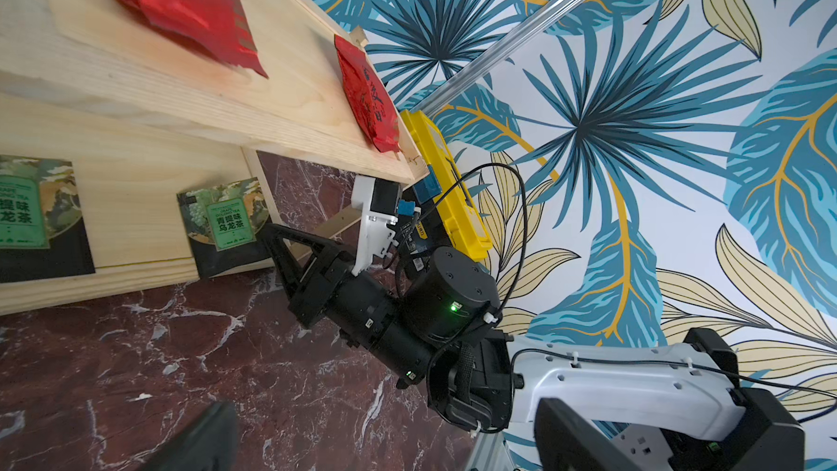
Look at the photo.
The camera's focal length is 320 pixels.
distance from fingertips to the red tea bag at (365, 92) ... 24 cm
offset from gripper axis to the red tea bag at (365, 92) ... left by 2 cm, up by 7 cm
